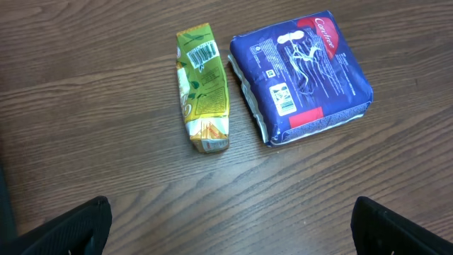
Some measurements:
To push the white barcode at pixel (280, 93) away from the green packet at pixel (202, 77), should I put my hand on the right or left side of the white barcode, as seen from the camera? left
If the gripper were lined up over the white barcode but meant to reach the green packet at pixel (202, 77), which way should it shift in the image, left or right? left
